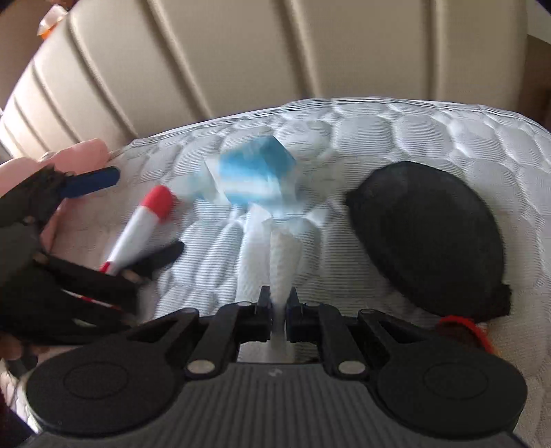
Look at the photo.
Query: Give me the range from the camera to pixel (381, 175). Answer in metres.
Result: 0.190
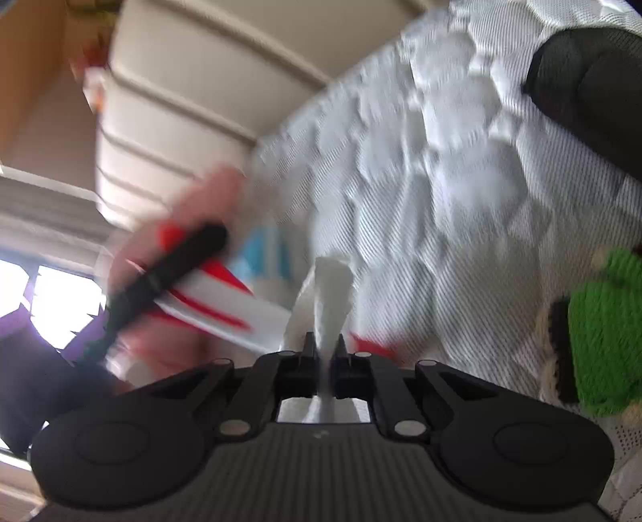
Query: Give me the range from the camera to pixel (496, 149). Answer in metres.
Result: 0.156
